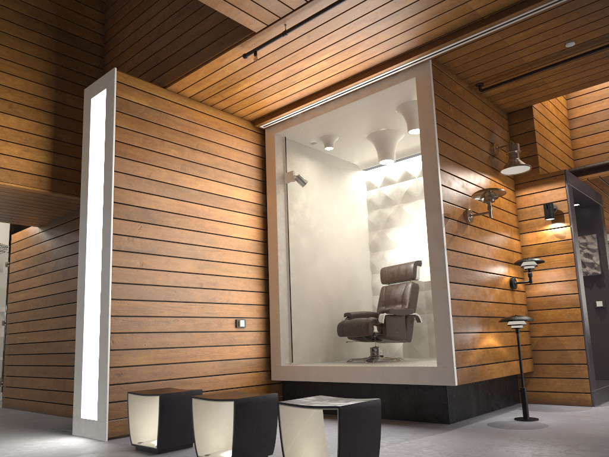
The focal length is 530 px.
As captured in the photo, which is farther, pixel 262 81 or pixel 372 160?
pixel 372 160

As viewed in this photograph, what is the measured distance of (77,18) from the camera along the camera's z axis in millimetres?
5625

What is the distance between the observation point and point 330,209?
6239mm

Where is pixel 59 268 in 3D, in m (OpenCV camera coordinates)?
(-2.81, 0.16, 6.03)

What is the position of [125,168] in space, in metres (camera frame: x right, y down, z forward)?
(-1.52, -0.73, 4.48)

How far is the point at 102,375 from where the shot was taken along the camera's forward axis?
416 centimetres

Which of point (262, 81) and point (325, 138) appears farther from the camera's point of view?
point (325, 138)

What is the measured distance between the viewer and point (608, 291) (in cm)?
607

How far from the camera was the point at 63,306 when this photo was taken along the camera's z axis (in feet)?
19.2

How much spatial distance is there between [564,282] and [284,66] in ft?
11.1

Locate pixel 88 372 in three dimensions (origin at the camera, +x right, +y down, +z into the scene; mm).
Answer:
(-1768, 967, 4319)

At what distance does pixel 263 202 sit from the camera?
567 centimetres

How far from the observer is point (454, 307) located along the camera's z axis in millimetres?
4200

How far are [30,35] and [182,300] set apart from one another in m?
3.09

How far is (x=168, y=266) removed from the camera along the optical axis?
4.66 metres

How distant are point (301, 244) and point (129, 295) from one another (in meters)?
2.04

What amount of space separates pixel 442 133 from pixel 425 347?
8.71 ft

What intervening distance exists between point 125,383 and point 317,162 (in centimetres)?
328

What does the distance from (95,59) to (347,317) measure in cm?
393

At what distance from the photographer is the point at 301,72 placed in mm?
4691

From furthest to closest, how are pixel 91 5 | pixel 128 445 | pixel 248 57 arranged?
pixel 91 5, pixel 248 57, pixel 128 445

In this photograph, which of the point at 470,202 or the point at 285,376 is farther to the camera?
the point at 285,376

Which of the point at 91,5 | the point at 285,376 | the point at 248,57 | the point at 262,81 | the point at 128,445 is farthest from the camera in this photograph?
the point at 91,5
